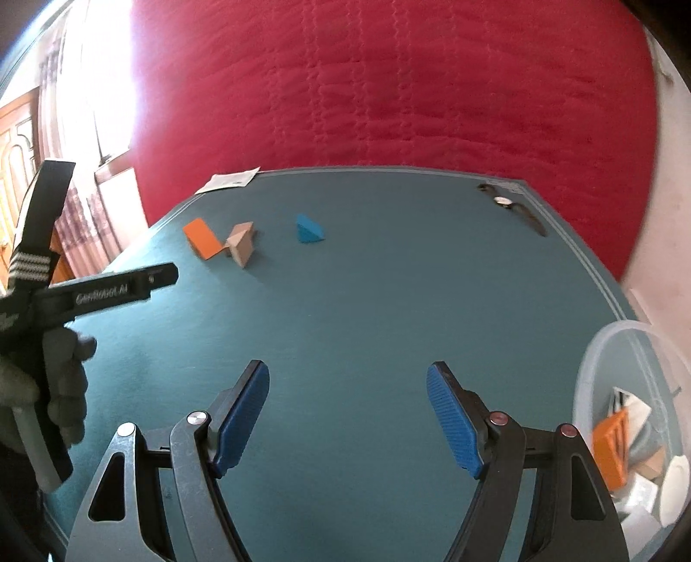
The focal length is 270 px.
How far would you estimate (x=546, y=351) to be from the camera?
0.163m

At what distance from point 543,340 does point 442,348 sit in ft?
0.310

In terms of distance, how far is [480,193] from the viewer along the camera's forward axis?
0.405 metres

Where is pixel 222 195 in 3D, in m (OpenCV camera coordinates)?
(-0.259, -0.204, 0.492)

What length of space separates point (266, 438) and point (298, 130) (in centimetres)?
61.3

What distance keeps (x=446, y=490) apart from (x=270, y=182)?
1.858ft

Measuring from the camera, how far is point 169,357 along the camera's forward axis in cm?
18.7

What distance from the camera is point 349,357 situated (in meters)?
0.183

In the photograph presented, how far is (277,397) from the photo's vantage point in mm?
161

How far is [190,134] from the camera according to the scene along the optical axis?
1.859ft

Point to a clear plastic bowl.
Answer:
[605, 368]

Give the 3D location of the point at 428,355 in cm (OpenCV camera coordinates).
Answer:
(5.9, 4.5, 17.7)

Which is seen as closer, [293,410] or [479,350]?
[293,410]

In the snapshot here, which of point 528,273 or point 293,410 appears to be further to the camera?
point 528,273

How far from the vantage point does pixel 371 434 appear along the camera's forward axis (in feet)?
0.453

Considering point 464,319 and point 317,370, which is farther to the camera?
point 464,319

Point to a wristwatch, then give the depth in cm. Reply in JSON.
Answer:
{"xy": [512, 208], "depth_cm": 35.5}

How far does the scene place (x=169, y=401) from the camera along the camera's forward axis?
0.509ft

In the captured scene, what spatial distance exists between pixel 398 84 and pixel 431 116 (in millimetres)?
98
